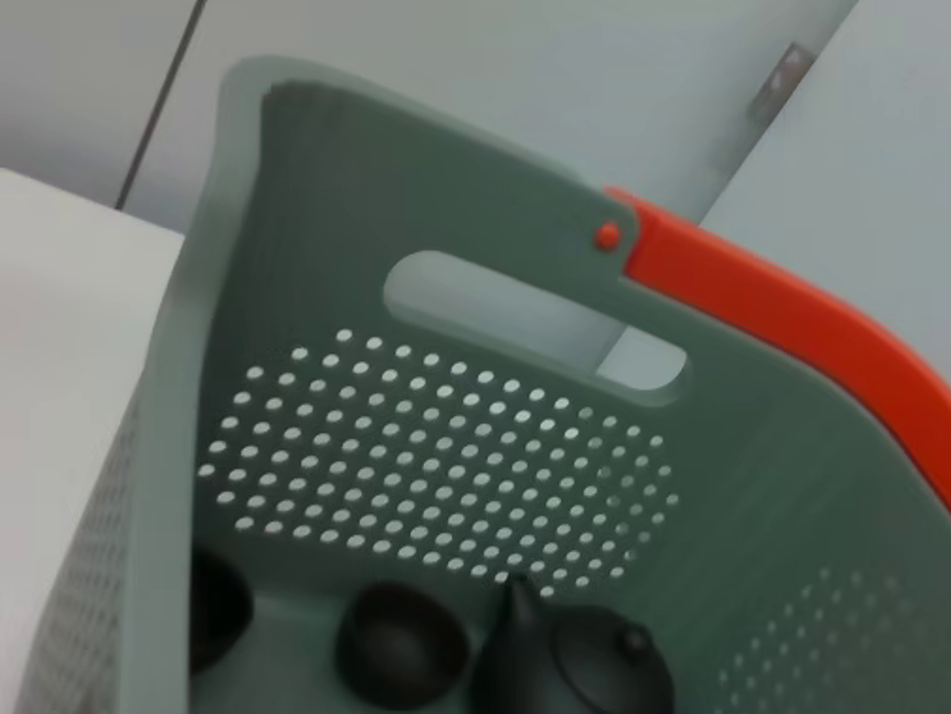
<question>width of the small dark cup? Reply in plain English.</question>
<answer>About 4.7 centimeters.</answer>
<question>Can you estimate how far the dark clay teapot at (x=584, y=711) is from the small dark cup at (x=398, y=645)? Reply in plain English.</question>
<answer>Close to 7.2 centimeters.</answer>
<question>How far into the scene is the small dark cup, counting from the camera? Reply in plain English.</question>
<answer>Looks like 41.3 centimeters.</answer>
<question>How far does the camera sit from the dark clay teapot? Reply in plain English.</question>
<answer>About 40.0 centimeters.</answer>
